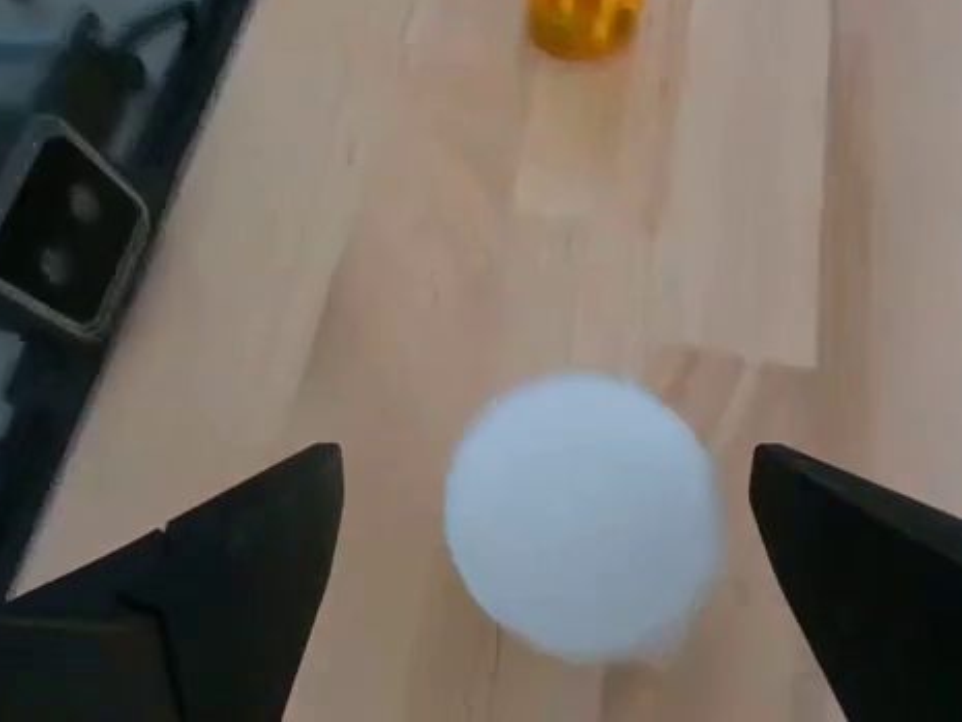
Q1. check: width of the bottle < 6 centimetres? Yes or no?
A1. yes

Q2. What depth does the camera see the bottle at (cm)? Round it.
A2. 11

